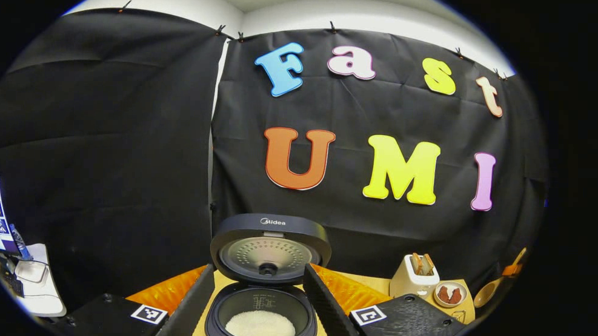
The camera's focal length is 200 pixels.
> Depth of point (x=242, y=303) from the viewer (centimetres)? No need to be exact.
32 cm
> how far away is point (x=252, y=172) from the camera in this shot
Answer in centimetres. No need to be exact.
90 cm
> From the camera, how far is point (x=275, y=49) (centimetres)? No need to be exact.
90 cm
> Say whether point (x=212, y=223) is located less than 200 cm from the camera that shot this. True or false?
true
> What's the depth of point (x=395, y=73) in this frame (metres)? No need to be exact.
0.78 m
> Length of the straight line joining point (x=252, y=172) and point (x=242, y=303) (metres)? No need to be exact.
0.67 m
